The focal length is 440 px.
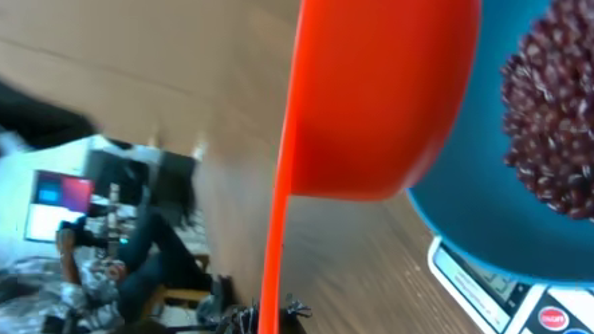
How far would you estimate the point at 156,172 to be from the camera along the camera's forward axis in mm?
3517

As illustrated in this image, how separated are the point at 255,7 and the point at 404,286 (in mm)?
674

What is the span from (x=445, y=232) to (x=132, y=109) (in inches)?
33.65

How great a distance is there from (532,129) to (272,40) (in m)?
0.558

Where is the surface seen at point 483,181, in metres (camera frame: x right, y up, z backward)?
(0.090, -0.007, -0.216)

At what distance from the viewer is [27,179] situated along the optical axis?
2.685 m

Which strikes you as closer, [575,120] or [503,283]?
[575,120]

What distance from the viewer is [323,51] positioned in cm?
8.9

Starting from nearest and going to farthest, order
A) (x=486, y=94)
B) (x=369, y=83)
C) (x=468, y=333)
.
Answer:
(x=369, y=83) → (x=486, y=94) → (x=468, y=333)

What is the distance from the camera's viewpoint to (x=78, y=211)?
2.845 m

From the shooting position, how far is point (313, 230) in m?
0.479

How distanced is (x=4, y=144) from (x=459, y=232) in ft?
0.898

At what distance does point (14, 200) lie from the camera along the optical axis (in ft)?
8.848

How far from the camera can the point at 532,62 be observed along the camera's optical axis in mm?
219

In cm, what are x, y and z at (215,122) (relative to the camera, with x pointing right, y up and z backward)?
(-18.0, 9.7, -94.4)

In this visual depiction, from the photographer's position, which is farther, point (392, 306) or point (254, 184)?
point (254, 184)

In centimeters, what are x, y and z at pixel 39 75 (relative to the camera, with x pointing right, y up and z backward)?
(-49.9, 17.7, -81.1)

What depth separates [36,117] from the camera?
245 millimetres

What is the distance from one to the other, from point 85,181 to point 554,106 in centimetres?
304.9

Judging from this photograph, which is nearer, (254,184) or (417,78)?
(417,78)

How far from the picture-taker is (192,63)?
0.902 m

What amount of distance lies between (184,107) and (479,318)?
0.809m

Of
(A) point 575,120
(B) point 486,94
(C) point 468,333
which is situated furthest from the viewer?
(C) point 468,333
